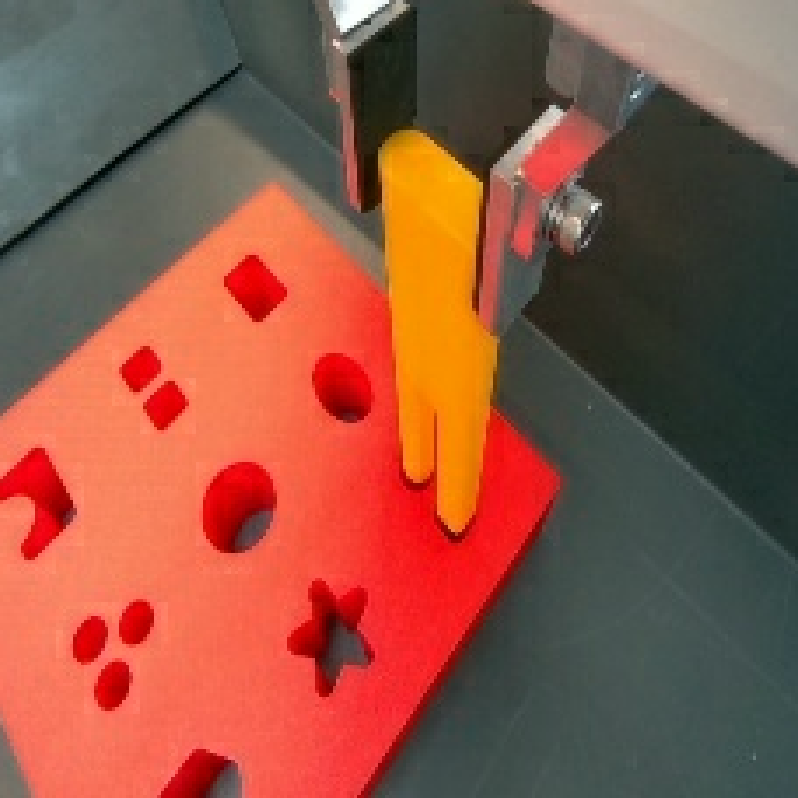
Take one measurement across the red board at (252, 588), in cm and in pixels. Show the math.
Physical span ≈ 23.5 cm
Edge pixels: (49, 377), (398, 740)
Span in pixels = sqrt((398 - 49)^2 + (740 - 377)^2) = 504 px
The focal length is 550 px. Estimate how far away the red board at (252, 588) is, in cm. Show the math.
Depth = focal length * physical span / span in pixels = 550 * 23.5 / 504 = 25.6 cm
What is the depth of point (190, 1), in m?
0.466
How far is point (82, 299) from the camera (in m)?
0.385
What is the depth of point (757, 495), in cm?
30.8
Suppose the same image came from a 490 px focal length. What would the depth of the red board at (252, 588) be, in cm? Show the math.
Depth = focal length * physical span / span in pixels = 490 * 23.5 / 504 = 22.8 cm
